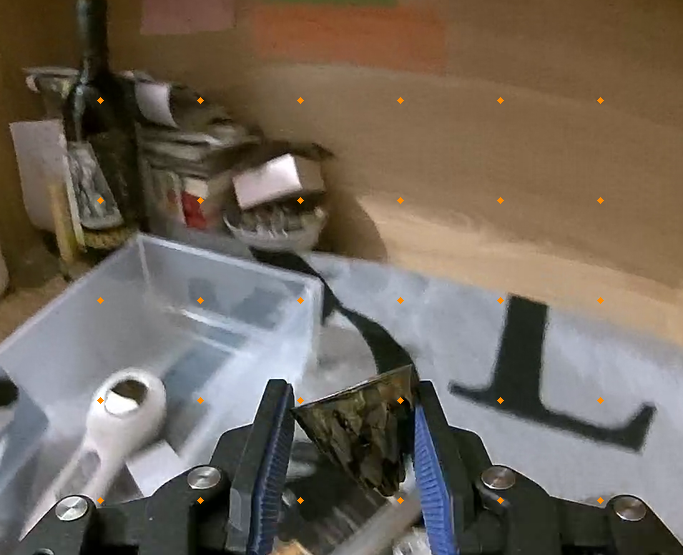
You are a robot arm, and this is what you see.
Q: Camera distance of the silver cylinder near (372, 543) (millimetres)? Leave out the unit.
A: 205
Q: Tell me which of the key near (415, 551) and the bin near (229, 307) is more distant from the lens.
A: bin
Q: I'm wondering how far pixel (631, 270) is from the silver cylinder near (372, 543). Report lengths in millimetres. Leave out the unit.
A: 379
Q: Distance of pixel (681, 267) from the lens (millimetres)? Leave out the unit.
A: 368
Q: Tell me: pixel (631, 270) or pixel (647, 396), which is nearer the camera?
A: pixel (647, 396)
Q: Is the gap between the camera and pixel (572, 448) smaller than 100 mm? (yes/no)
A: no
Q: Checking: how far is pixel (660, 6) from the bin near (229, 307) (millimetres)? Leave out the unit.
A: 466
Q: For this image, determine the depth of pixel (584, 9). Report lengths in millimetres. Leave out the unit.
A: 300
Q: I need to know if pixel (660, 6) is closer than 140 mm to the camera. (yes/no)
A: no
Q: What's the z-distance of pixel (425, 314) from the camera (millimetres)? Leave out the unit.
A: 391
